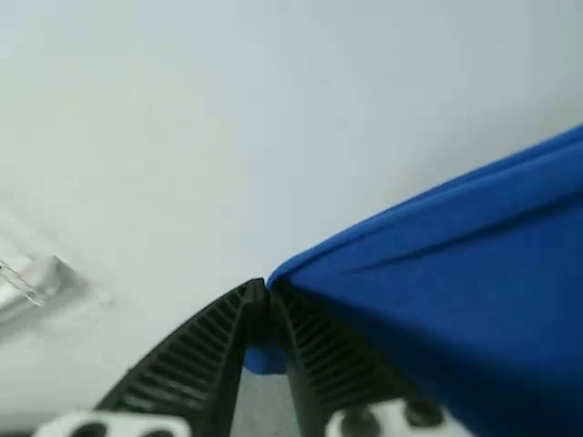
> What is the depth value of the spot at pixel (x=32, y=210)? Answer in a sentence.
Looking through the camera, the spot at pixel (x=32, y=210) is about 44.5 cm away.
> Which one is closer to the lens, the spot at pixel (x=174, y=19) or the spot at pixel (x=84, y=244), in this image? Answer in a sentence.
Depth-wise, of the spot at pixel (x=174, y=19) and the spot at pixel (x=84, y=244), the nearer is the spot at pixel (x=174, y=19).
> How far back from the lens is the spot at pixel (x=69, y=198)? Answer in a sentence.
Looking through the camera, the spot at pixel (x=69, y=198) is about 44.3 cm away.
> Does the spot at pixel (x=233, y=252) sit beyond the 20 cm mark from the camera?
Yes.
